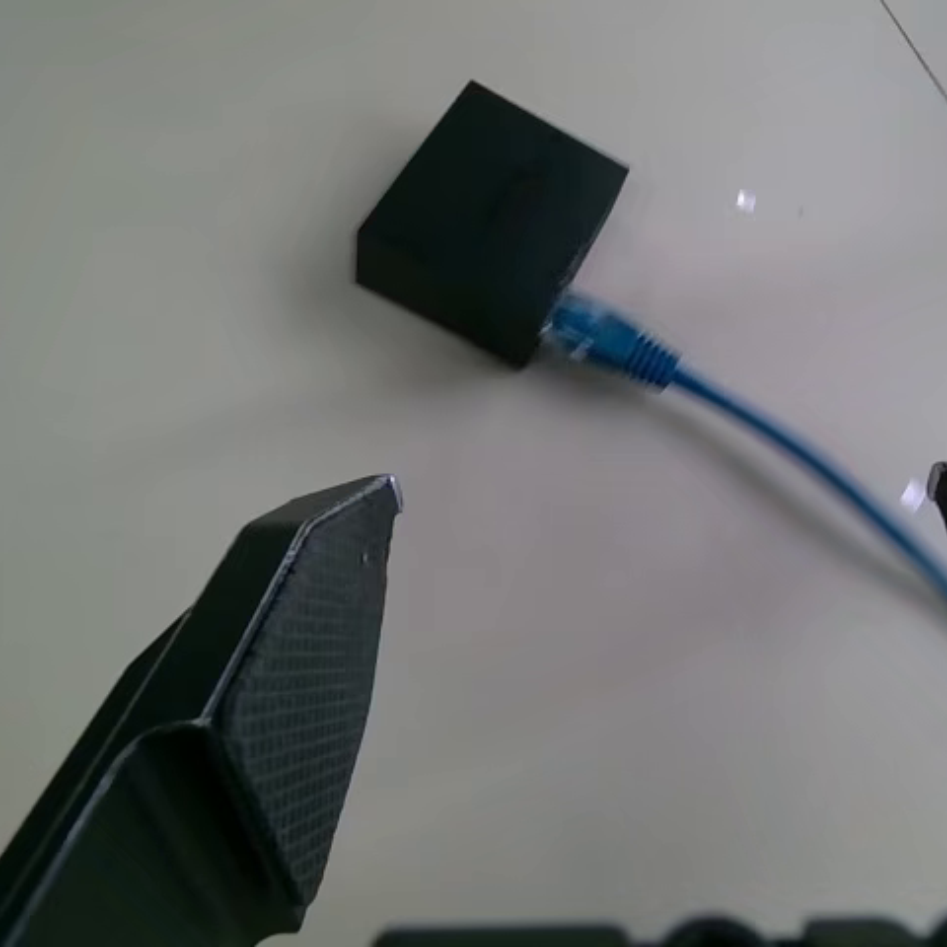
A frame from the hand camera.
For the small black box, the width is five centimetres.
